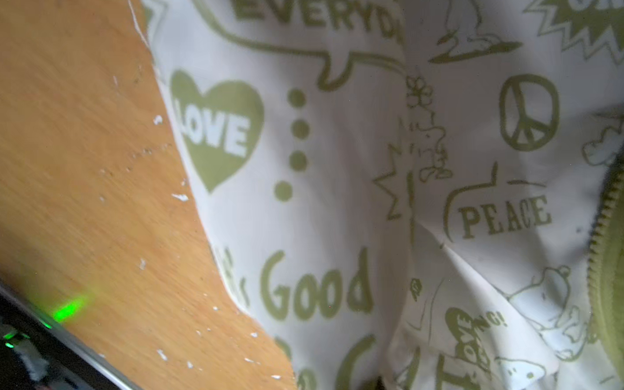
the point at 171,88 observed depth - 2.9 in
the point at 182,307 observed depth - 9.2 in
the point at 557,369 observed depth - 5.5 in
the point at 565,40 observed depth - 4.4 in
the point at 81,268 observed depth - 10.2 in
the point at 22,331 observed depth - 11.4 in
